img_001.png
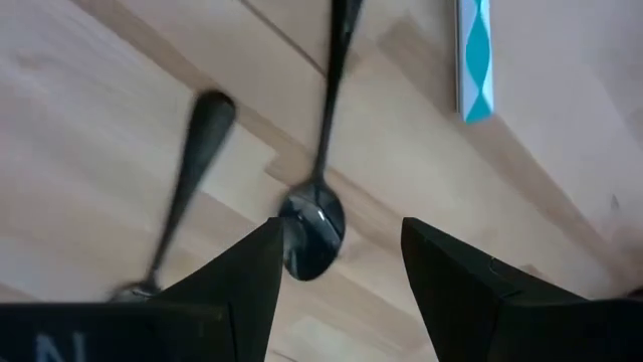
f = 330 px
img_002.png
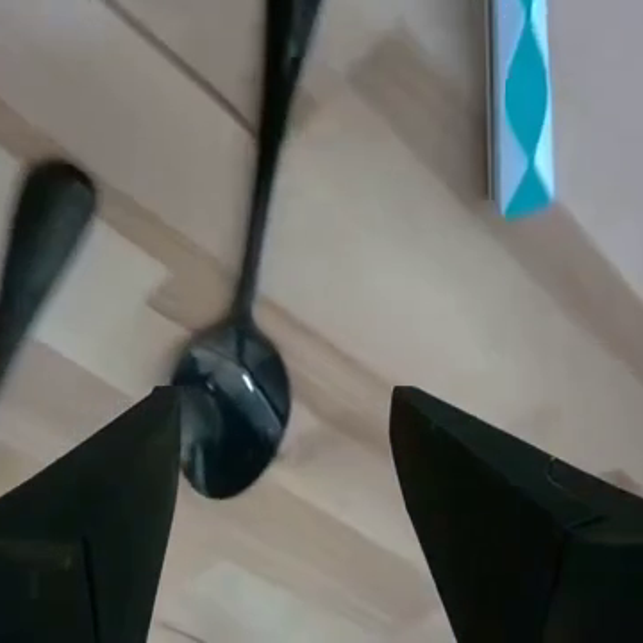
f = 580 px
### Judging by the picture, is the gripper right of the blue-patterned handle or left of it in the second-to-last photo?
left

